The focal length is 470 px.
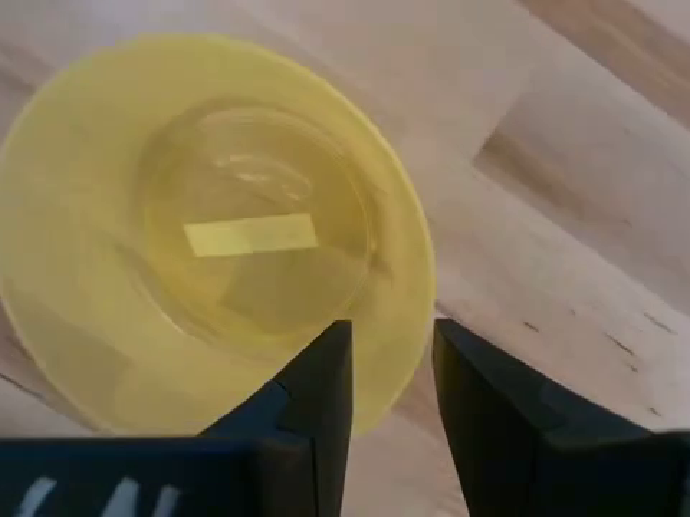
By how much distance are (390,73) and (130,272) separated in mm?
118

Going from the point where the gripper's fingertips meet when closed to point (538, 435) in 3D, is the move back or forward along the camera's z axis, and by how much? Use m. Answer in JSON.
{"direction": "back", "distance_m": 0.051}

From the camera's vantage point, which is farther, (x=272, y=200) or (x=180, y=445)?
(x=272, y=200)

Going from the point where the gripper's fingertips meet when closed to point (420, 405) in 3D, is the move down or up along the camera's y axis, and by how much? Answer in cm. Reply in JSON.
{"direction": "down", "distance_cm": 3.8}

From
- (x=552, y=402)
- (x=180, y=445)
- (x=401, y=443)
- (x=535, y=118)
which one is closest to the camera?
(x=180, y=445)

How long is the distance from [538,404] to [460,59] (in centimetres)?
11.2

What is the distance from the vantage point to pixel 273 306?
172 mm

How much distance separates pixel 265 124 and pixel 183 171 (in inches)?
1.34

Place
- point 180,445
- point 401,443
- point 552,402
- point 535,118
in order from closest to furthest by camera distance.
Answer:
1. point 180,445
2. point 552,402
3. point 535,118
4. point 401,443

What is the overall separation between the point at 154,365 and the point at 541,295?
149mm

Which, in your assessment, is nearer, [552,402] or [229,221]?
[552,402]

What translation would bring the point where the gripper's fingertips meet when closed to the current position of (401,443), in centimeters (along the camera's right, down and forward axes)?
(1.0, 5.5, 7.7)

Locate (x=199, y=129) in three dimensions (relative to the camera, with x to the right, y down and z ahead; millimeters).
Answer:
(-48, -43, 155)

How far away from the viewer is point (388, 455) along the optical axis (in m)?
0.189

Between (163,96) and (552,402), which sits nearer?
(552,402)

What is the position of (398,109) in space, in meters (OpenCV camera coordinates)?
(0.017, -0.047, 0.148)

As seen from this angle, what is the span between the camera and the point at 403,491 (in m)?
0.194

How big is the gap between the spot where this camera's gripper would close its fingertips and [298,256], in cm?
6.6

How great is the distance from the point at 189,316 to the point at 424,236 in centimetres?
9.4

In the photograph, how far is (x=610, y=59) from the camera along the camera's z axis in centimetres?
13.7

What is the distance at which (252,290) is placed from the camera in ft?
0.562

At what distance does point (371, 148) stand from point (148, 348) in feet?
0.382

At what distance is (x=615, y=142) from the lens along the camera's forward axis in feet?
0.472

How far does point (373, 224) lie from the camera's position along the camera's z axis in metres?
0.157

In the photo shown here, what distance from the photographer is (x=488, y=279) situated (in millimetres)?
162

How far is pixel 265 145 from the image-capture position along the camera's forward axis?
0.505 feet

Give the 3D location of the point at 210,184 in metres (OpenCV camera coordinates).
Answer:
(-0.046, -0.025, 0.161)
